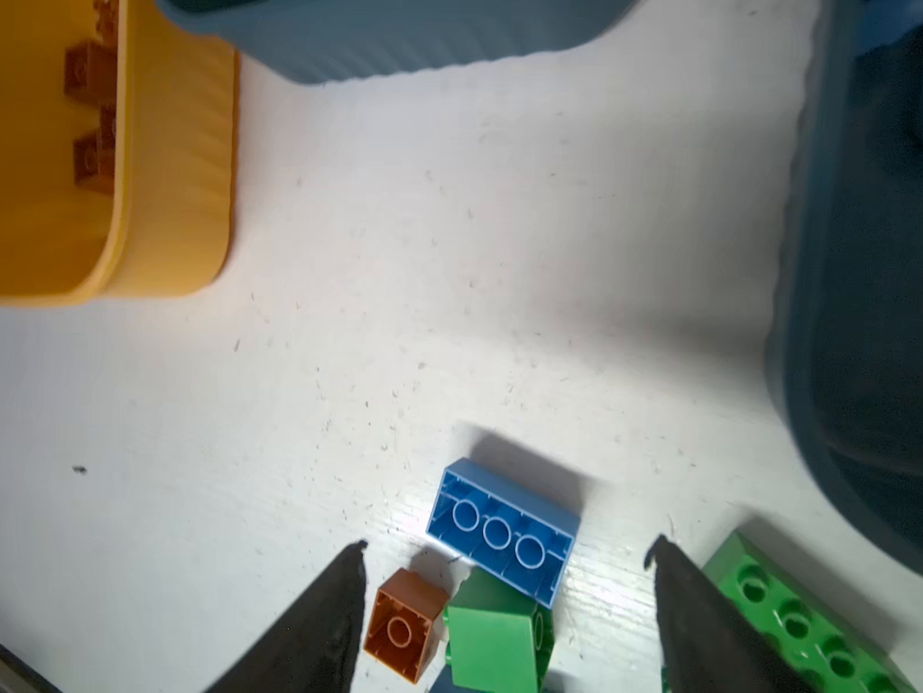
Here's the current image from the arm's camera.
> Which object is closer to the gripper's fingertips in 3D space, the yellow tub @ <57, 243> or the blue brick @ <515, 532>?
The blue brick
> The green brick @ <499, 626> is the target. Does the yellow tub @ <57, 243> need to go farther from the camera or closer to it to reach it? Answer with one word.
Closer
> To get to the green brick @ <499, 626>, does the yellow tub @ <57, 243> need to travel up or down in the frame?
Down
